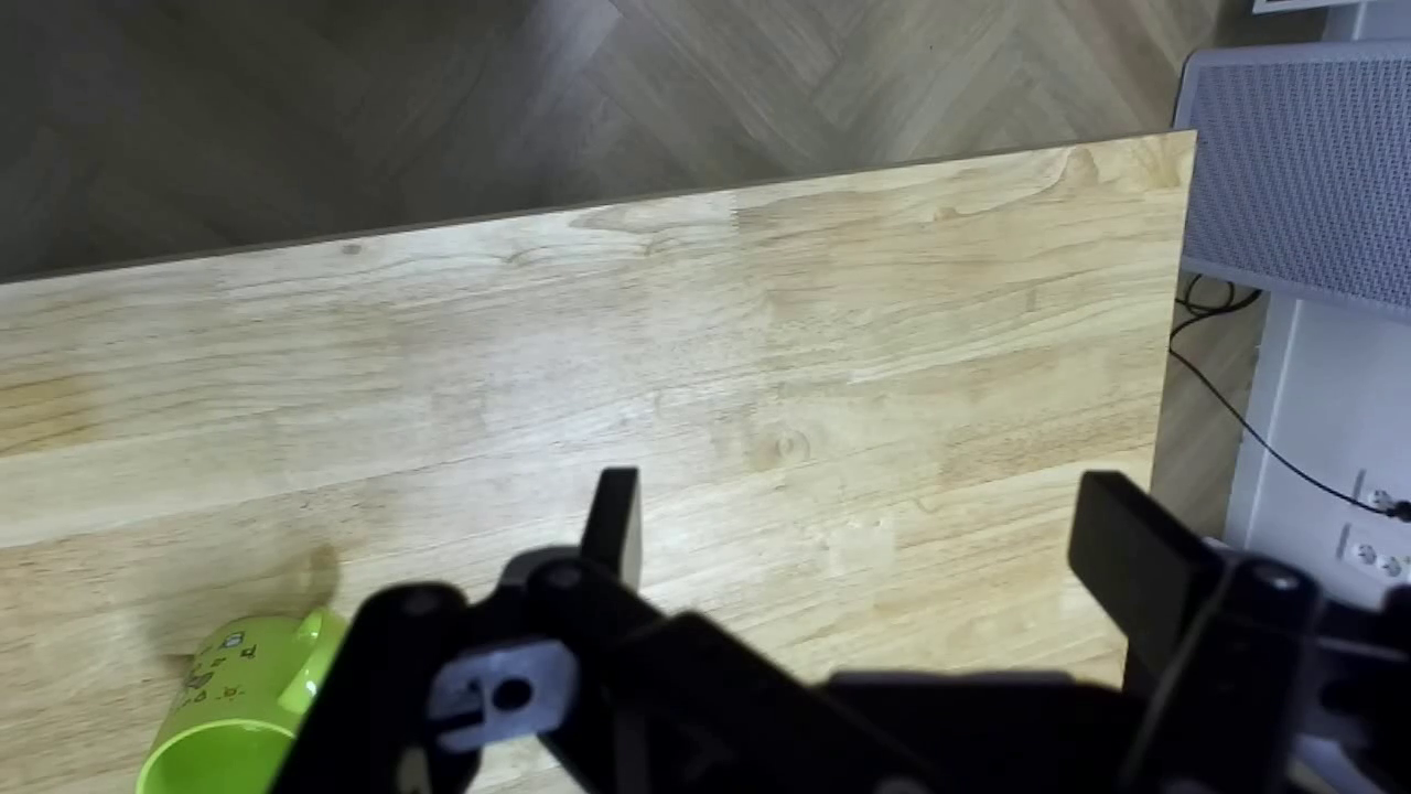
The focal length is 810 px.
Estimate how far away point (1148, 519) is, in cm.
13.5
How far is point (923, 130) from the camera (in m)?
1.27
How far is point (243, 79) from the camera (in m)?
0.98
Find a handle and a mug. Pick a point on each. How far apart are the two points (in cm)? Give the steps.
Handle: at (321, 632), depth ~ 45.2 cm
Mug: at (261, 663), depth ~ 44.8 cm
Difference in the image plane ~ 3.5 cm
Depth difference = 45.2 - 44.8 = 0.4 cm
Total distance = sqrt(difference in the image plane**2 + depth difference**2) = sqrt(3.5**2 + 0.4**2) = 3.5 cm
